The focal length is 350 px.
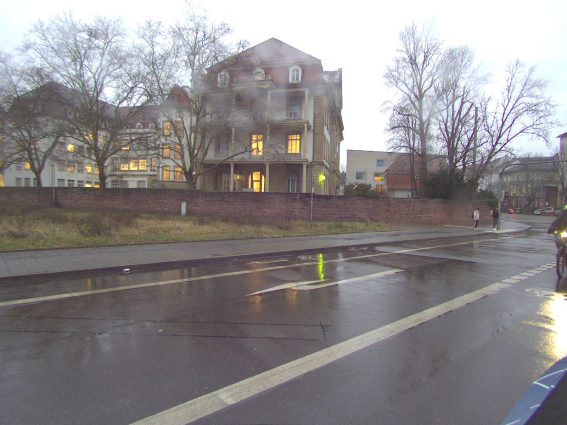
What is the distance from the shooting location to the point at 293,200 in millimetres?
30835

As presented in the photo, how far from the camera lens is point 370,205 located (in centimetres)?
3115

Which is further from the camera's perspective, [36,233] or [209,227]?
[209,227]

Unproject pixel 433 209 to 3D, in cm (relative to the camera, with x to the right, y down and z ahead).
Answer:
(1362, -24, 3297)

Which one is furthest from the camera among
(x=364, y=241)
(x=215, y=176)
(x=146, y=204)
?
(x=215, y=176)

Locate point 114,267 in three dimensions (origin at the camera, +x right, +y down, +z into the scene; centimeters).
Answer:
(-389, 121, 789)

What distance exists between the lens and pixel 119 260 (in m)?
8.44

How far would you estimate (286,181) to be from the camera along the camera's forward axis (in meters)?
44.0

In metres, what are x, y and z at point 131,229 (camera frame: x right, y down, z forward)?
(-5.78, 0.63, 13.08)

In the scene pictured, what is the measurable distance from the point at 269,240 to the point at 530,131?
3112 cm

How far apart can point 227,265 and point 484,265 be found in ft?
23.2

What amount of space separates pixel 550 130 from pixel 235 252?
114 ft

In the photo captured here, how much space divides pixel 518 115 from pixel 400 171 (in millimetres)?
34056

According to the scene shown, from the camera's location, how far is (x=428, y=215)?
108 feet

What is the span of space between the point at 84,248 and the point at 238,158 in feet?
109

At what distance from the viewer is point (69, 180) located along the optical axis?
64.5 meters

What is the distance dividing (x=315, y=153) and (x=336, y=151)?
1236 centimetres

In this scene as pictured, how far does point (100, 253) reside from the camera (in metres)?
9.14

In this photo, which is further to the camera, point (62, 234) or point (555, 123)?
point (555, 123)

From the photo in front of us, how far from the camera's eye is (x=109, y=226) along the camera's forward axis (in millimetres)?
12740

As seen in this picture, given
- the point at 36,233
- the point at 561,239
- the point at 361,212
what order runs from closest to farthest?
the point at 561,239 < the point at 36,233 < the point at 361,212

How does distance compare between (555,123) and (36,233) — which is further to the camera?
(555,123)

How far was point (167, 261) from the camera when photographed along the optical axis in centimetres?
883
